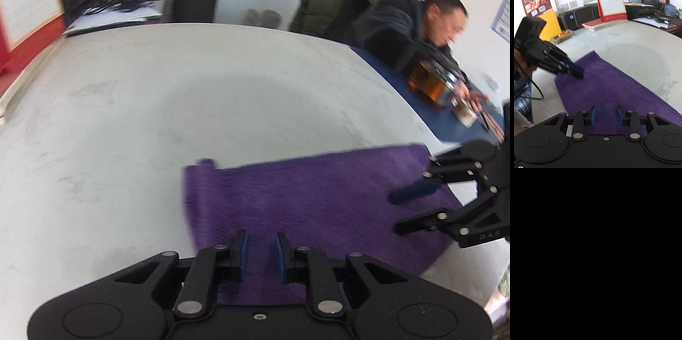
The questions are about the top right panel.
the snack tray @ [563, 34] distance to camera: 51.5 cm.
distance from the snack tray @ [563, 34] to the towel @ [604, 84]: 48.7 cm.
estimated depth of the towel @ [604, 84]: 21.0 cm.
distance from camera to the red desk calendar @ [612, 10]: 46.9 cm.
point-to-point distance the spot at pixel [634, 16]–the red desk calendar @ [612, 10]: 29.0 cm.
